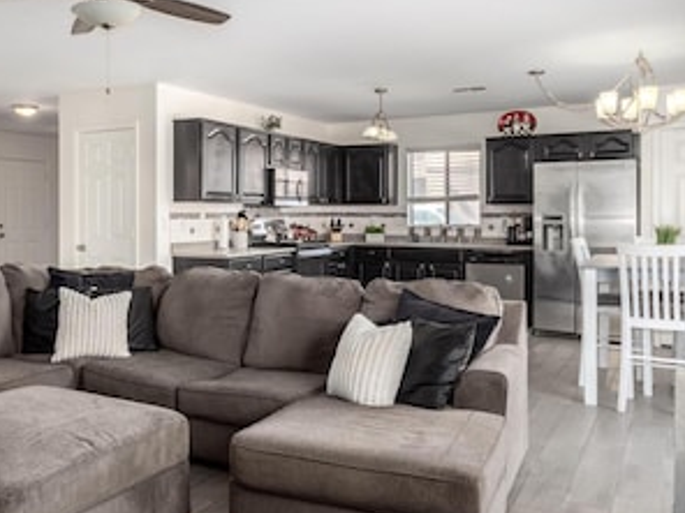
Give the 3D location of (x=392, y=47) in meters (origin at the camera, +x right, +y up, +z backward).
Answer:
(0.32, 1.48, -4.76)

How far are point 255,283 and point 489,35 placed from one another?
229 centimetres

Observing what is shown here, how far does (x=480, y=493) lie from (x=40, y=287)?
276cm

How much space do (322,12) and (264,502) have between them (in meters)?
2.73

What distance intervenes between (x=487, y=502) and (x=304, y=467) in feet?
1.88

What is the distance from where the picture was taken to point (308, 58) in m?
5.02

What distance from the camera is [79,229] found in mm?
6356

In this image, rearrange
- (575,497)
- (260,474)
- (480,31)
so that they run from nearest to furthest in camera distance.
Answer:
(260,474), (575,497), (480,31)

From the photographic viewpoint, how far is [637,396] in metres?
4.79

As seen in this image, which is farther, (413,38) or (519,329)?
(413,38)

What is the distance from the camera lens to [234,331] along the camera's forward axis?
3612 mm

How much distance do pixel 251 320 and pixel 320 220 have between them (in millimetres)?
5264

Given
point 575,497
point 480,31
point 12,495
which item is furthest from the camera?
point 480,31

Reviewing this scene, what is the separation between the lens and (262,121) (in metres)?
7.38

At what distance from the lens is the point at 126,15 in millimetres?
2654

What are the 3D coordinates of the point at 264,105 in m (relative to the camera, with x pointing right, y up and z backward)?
(-0.86, 1.64, -7.16)

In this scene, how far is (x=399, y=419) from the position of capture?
8.53ft

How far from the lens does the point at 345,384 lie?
2871mm

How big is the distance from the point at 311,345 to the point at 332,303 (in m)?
0.23

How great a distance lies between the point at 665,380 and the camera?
529 cm

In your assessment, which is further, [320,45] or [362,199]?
[362,199]

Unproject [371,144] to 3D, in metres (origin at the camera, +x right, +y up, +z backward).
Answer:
(0.31, 1.43, -8.58)

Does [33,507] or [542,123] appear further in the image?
[542,123]
